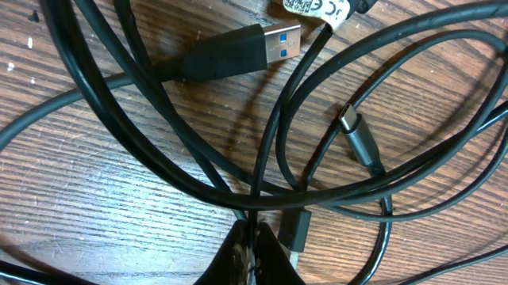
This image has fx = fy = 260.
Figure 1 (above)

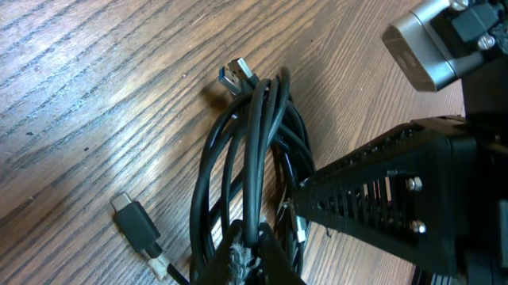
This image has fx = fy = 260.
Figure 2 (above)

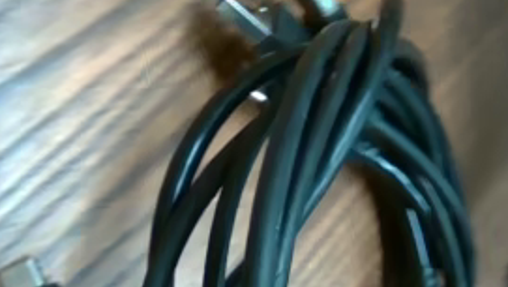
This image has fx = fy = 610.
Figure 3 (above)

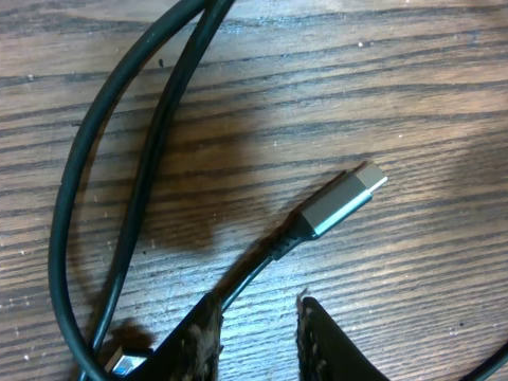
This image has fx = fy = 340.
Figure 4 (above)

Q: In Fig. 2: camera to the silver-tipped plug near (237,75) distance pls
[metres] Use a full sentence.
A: Relative to the camera, the silver-tipped plug near (237,75) sits at a depth of 0.156 meters.
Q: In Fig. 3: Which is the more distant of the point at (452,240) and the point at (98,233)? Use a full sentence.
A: Out of the point at (452,240) and the point at (98,233), the one further from the camera is the point at (452,240).
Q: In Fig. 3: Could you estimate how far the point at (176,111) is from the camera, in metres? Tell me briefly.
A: The depth at the point at (176,111) is 0.145 meters.
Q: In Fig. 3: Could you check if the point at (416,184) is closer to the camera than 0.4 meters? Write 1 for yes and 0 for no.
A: 1
